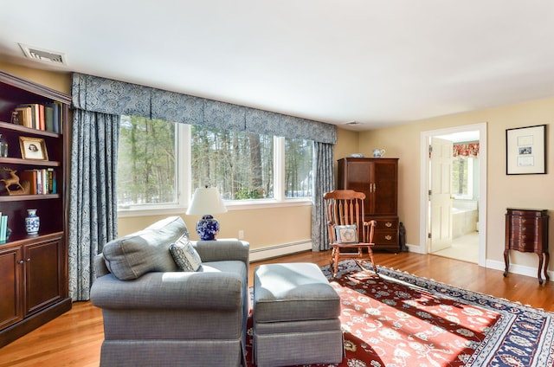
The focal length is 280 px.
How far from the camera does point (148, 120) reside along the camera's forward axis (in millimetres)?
3223

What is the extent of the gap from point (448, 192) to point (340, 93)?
124 inches

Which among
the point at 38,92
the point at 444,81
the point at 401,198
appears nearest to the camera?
the point at 38,92

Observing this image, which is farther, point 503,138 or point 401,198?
point 401,198

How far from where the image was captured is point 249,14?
1.72 m

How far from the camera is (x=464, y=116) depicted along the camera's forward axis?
405 cm

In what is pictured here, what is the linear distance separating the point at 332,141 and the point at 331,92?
68.8 inches

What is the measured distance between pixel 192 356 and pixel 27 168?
2.31 metres

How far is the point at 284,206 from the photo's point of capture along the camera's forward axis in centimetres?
440

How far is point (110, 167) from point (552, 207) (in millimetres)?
5051

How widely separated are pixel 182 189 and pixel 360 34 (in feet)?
8.37

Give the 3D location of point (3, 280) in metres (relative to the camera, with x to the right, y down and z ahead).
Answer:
(-1.98, 0.71, 2.01)

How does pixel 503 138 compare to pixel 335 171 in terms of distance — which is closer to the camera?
pixel 503 138

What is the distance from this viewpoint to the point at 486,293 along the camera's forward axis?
286 centimetres

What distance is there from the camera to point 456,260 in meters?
4.12

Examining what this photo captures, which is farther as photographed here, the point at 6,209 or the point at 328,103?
the point at 328,103

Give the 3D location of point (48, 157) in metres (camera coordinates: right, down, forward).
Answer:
(-2.08, -0.24, 2.52)

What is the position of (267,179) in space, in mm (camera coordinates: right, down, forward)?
(-154, -60, 4297)

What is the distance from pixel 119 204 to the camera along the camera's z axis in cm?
303

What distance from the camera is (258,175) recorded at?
419 centimetres

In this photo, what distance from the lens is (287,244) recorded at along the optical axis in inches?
174

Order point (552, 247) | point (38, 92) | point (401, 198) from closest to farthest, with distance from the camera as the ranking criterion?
point (38, 92) → point (552, 247) → point (401, 198)

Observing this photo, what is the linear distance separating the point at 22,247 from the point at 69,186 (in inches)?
25.9
